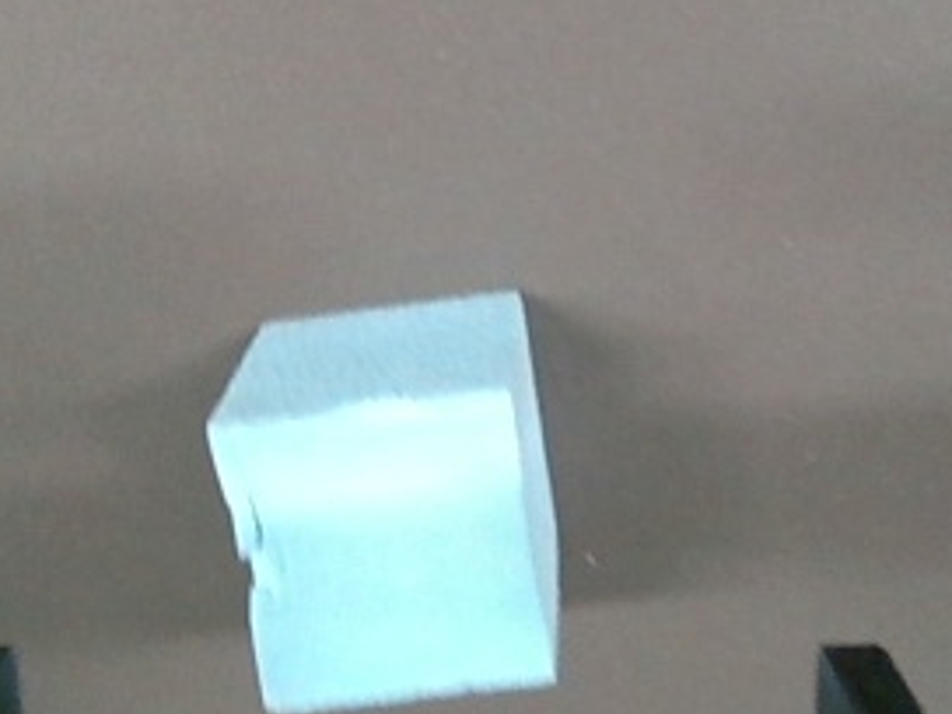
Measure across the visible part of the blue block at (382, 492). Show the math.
True size ≈ 8.1 cm
Opposite edges: (359, 314), (410, 699)
Apparent size = √((410 - 359)² + (699 - 314)²) = 388 px
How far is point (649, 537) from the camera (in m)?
0.321
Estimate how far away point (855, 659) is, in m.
0.143
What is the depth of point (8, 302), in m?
0.307
